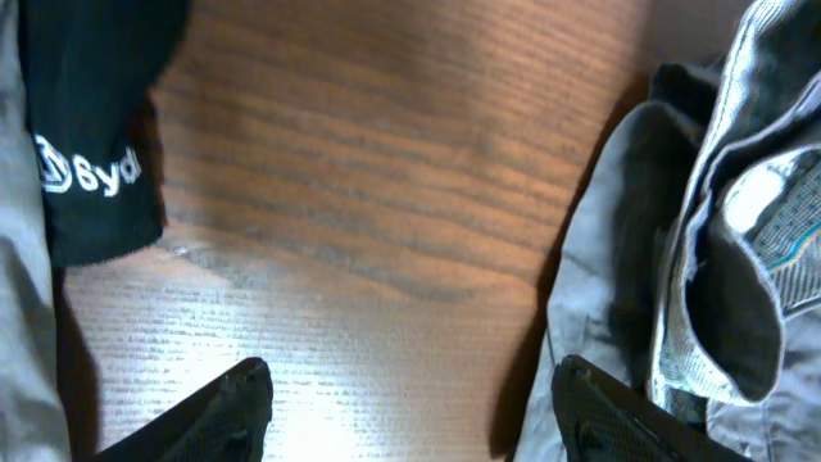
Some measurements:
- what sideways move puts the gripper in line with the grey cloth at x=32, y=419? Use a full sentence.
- The left/right displacement of the grey cloth at x=32, y=419 relative to the tool tip is 11.4 centimetres to the left.
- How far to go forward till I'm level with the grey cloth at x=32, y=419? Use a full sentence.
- The grey cloth at x=32, y=419 lies ahead of the gripper tips, along the gripper axis, by 1.6 centimetres.
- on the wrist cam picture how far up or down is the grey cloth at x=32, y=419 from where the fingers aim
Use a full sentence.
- In the gripper's frame, the grey cloth at x=32, y=419's up/down displacement from the approach line is 3.3 centimetres down.
